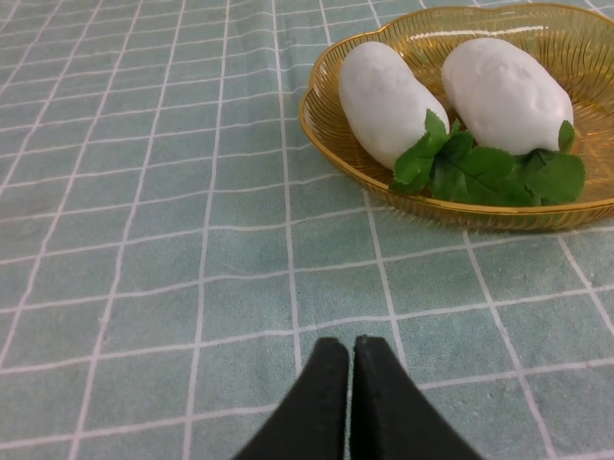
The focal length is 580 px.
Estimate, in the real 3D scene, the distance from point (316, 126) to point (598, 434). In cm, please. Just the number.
22.7
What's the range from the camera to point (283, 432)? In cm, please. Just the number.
8.0
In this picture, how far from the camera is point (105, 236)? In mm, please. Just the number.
350
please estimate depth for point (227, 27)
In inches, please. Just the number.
22.4
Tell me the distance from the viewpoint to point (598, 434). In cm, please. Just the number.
22.0
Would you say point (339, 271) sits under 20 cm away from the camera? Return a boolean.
False
